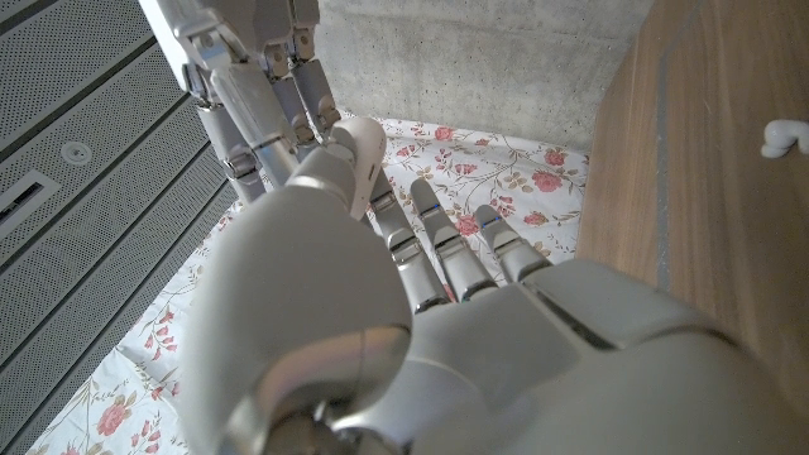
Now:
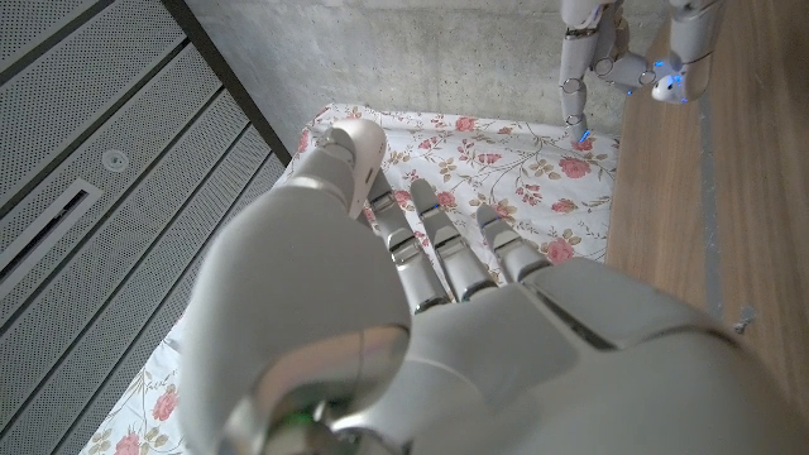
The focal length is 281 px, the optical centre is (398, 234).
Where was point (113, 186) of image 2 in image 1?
[72, 180]
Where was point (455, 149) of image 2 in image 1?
[433, 158]
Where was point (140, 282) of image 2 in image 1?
[100, 283]
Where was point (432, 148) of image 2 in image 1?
[410, 156]
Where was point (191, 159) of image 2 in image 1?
[162, 156]
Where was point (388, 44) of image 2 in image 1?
[370, 51]
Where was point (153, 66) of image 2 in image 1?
[124, 56]
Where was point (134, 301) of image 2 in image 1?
[92, 303]
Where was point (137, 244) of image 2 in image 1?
[97, 242]
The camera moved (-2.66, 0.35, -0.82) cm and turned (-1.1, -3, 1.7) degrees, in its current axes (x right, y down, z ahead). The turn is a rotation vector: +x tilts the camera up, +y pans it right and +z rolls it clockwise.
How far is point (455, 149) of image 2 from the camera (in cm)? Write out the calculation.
Match in image 1: (433, 158)
Lens distortion: small
Corrected for the turn = (433, 158) rotated by (1.1, 3, -1.7) degrees = (446, 150)
Disparity in x = 446 - 455 = -9 px, too small to triangulate
Estimated depth ≈ 77.5 cm
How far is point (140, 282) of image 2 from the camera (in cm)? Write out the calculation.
Match in image 1: (100, 283)
Lens distortion: small
Corrected for the turn = (100, 283) rotated by (1.1, 3, -1.7) degrees = (132, 283)
Disparity in x = 132 - 140 = -8 px, too small to triangulate
Estimated depth ≈ 118.9 cm
